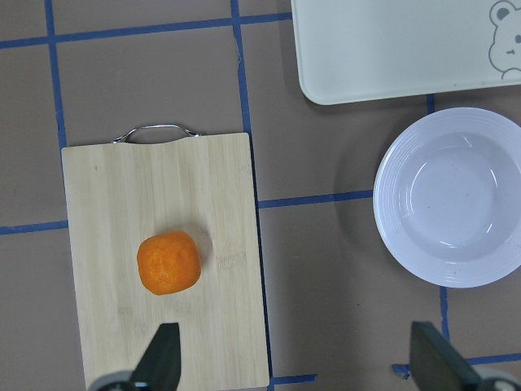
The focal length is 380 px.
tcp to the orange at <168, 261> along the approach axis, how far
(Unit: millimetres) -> Moving straight along its axis, the tool tip reaches the level of the orange at <168, 261> after 266 mm.
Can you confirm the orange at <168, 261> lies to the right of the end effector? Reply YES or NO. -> NO
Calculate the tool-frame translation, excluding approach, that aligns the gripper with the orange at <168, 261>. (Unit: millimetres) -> To line the gripper up with the orange at <168, 261> in its own frame, it should move 120 mm left and 44 mm down.
